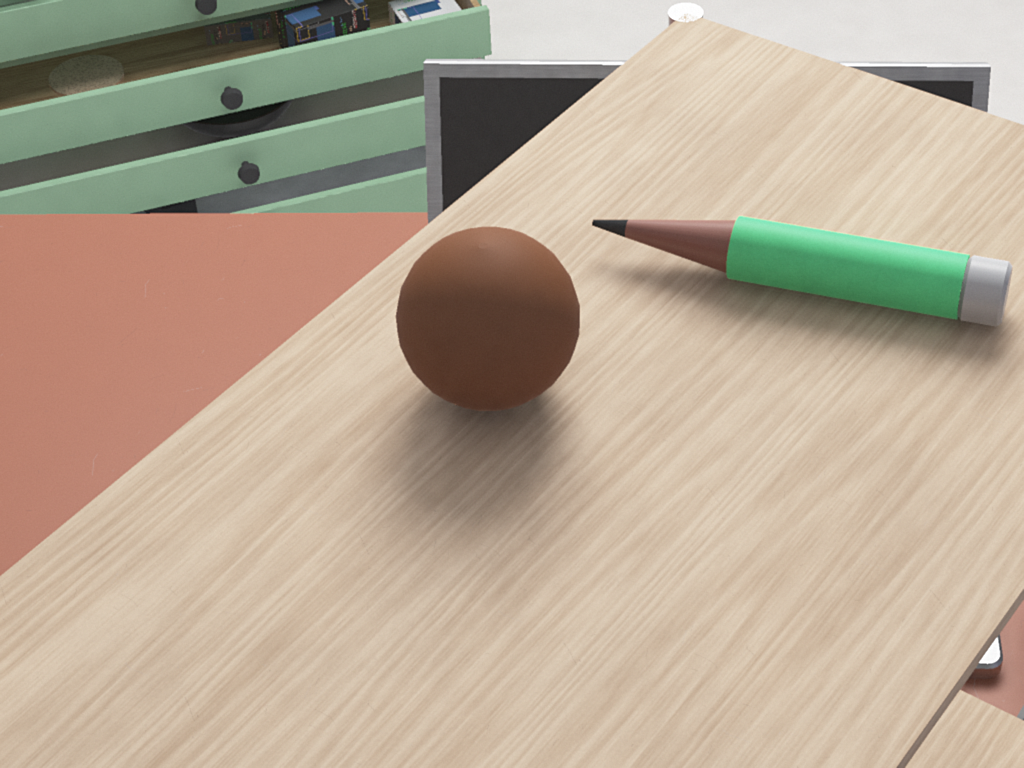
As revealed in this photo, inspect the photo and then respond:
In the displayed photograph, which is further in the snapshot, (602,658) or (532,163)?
(532,163)

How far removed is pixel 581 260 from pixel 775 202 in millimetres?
57

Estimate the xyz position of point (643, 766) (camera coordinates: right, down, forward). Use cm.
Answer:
(2.6, 7.5, 38.1)

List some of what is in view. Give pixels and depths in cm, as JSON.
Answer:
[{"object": "marker", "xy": [834, 264], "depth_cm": 47.4}]

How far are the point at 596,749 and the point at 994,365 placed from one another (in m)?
0.148

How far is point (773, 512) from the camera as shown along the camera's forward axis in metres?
0.431

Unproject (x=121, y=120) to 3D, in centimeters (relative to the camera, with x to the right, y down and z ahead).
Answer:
(-47.5, -32.0, 236.1)

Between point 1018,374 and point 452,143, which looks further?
point 452,143

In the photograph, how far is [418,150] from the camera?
8.586 ft

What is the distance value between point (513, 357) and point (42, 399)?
2.672ft

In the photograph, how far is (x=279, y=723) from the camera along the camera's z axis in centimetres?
39.2

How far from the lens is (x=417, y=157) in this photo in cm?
260.5

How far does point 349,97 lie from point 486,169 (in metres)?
1.481

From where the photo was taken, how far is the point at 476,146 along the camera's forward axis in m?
1.119

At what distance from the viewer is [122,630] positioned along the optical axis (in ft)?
1.354

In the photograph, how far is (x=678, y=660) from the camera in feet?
1.313

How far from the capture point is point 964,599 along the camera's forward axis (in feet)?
1.343

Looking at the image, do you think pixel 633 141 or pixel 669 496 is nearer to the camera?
pixel 669 496
